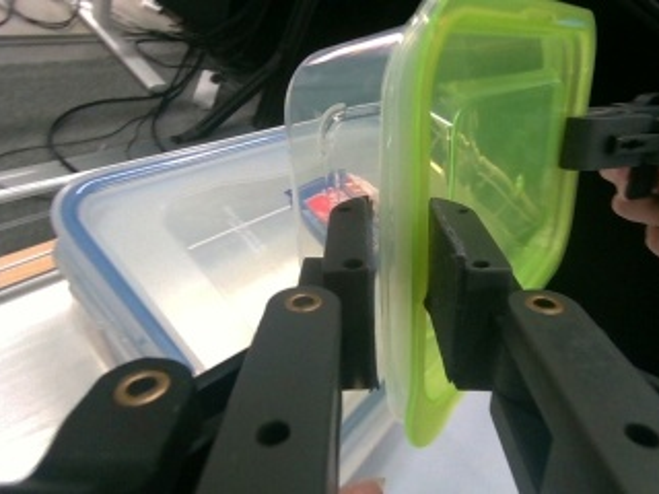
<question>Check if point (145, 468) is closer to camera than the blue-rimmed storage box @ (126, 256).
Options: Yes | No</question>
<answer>Yes</answer>
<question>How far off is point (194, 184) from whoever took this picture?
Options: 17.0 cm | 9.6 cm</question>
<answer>17.0 cm</answer>
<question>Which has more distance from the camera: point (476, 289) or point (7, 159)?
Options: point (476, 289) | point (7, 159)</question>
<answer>point (7, 159)</answer>
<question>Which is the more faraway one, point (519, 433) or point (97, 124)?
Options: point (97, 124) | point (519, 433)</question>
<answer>point (97, 124)</answer>
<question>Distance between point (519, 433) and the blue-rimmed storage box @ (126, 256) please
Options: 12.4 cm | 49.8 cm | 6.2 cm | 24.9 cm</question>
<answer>12.4 cm</answer>
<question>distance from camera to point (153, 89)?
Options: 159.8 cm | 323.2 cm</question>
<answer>159.8 cm</answer>
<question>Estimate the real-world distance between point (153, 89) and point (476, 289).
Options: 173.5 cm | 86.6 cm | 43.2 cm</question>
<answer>173.5 cm</answer>
